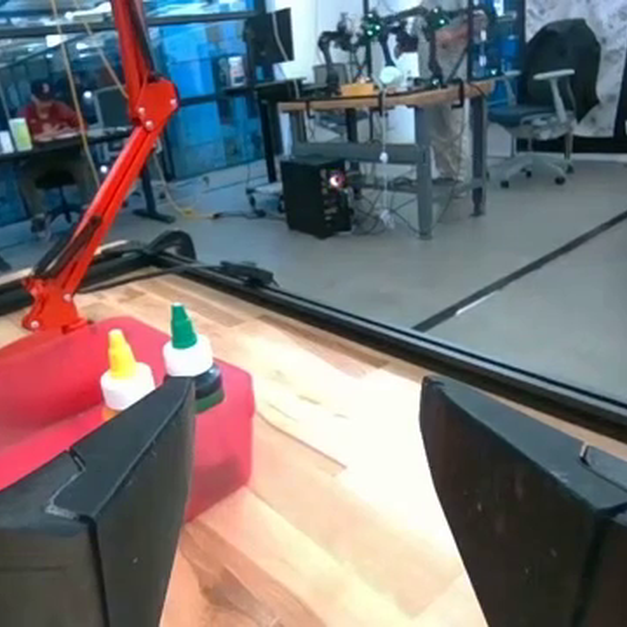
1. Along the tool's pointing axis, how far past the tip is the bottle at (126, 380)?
Around 17.1 cm
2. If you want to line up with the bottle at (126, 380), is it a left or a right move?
Left
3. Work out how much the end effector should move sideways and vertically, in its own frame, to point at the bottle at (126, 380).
Left: 8.4 cm; down: 8.1 cm
